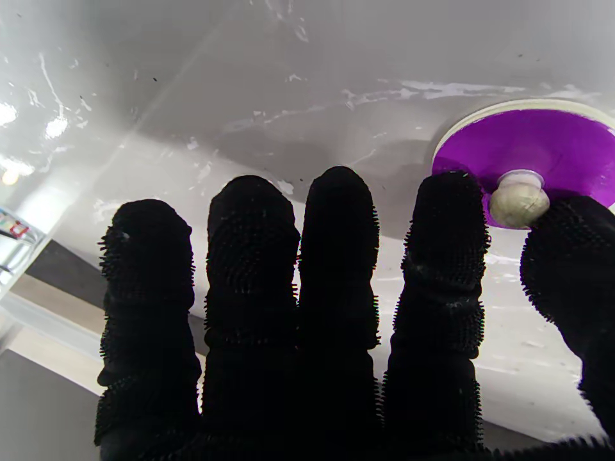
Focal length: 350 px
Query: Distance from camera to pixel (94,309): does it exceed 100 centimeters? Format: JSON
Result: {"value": false}
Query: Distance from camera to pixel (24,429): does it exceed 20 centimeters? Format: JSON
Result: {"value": true}
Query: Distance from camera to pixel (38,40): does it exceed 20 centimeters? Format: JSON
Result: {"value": false}
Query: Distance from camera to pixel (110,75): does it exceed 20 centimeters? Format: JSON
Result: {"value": false}
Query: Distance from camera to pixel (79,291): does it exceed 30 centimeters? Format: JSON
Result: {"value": true}
